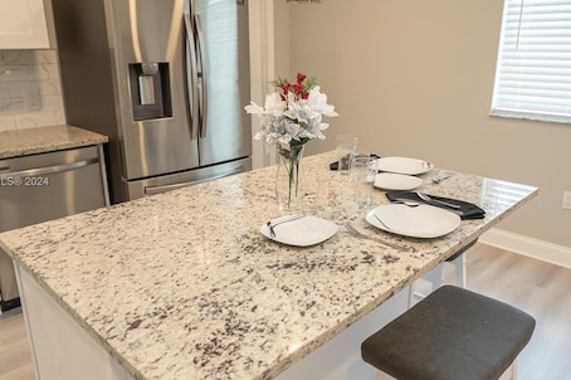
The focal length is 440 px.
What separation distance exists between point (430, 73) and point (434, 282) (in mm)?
1963

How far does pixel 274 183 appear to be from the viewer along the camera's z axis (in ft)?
5.99

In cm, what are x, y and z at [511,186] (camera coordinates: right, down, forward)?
(92, -1, 177)

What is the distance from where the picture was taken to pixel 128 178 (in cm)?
262

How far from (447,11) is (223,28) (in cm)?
163

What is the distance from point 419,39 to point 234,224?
2.61 m

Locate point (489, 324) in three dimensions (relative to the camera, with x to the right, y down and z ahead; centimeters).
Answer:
(58, 38, 125)

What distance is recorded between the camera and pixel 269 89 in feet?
14.0

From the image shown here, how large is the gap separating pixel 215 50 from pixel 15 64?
48.7 inches

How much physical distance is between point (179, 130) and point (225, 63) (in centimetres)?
56

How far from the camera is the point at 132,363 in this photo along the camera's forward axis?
78cm

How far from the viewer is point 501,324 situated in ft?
4.11

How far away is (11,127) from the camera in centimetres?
280

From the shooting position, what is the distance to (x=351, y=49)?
150 inches

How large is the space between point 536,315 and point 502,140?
1242 millimetres

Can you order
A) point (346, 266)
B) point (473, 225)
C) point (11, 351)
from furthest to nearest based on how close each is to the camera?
point (11, 351)
point (473, 225)
point (346, 266)

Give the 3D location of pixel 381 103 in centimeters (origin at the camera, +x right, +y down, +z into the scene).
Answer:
(82, -73, 371)

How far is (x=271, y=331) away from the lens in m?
0.86

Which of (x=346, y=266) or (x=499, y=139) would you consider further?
(x=499, y=139)

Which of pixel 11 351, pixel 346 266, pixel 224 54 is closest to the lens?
pixel 346 266

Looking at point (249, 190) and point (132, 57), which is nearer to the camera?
point (249, 190)

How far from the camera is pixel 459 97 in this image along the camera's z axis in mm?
3227
